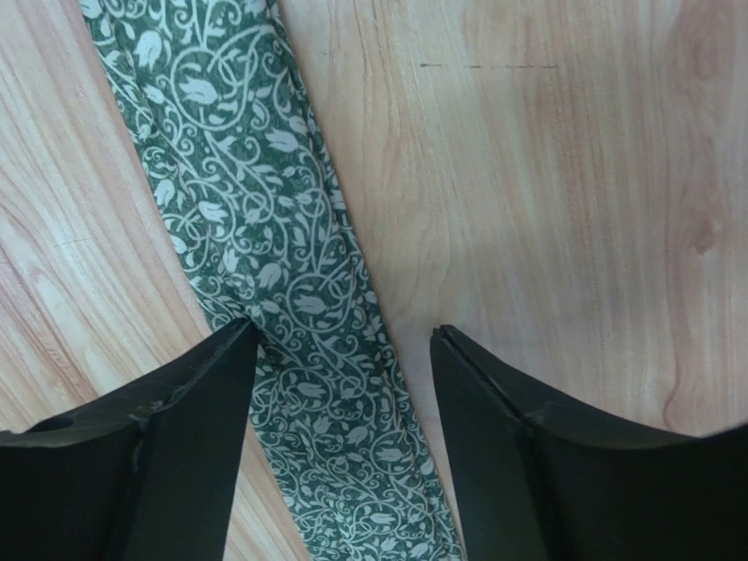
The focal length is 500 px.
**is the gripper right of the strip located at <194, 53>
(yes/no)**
yes

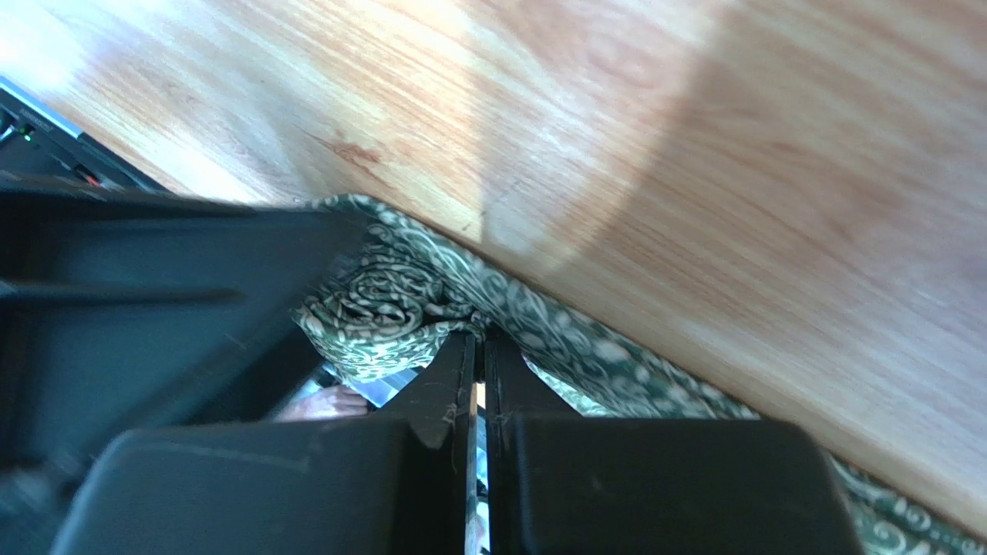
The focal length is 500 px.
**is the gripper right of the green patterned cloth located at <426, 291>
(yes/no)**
yes

